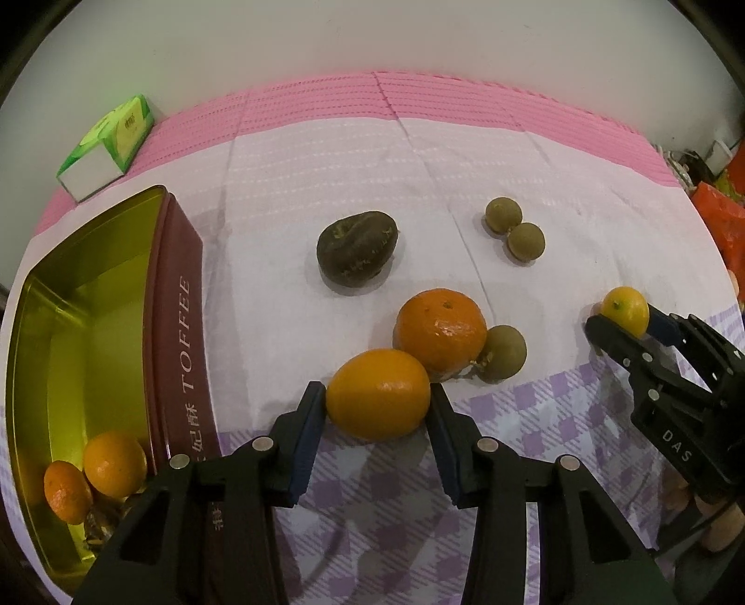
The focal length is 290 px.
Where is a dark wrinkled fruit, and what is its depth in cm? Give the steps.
Position in the image: (356, 252)
Edges: (318, 262), (397, 240)
Size in pixels = sqrt((397 - 318)^2 + (262 - 240)^2) = 82 px
Physical size: about 3.9 cm
Depth = focal length * physical size / size in pixels = 290 * 3.9 / 82 = 13.8 cm
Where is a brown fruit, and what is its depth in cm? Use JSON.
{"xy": [504, 355], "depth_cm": 11.6}
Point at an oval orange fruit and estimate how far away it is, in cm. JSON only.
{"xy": [378, 393], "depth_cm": 9.7}
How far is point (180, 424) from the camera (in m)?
0.09
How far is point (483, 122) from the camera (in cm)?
23.6
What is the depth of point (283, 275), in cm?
15.0
